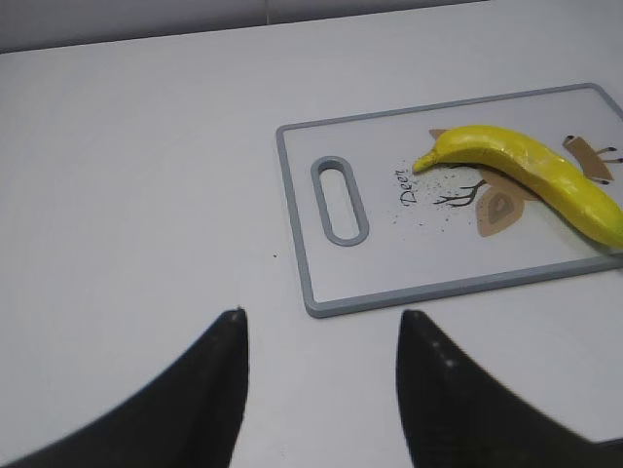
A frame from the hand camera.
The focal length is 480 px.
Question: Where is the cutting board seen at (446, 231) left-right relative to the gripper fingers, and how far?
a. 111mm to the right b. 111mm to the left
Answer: a

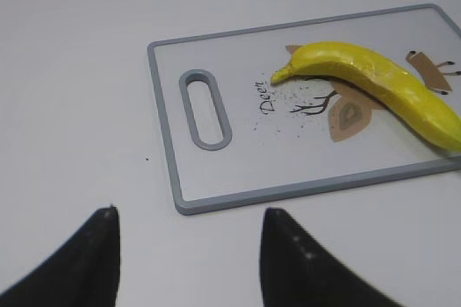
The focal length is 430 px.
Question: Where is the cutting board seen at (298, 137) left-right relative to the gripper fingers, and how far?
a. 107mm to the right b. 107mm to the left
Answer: a

